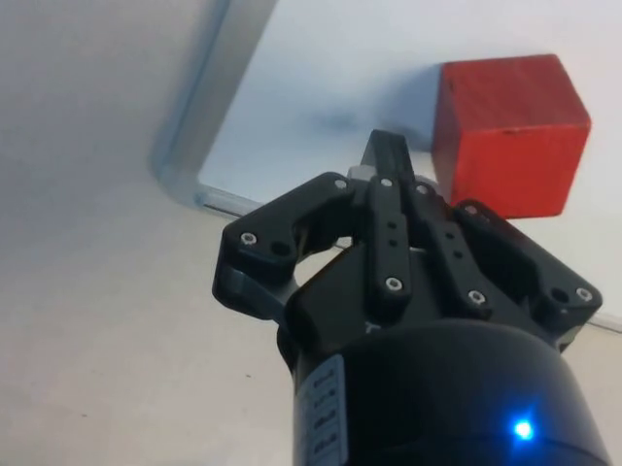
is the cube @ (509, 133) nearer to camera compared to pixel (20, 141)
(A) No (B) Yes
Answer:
B
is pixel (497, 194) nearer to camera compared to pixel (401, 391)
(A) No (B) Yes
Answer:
A
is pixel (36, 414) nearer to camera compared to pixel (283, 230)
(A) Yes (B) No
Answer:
B
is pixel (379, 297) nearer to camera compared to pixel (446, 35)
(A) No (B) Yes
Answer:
B
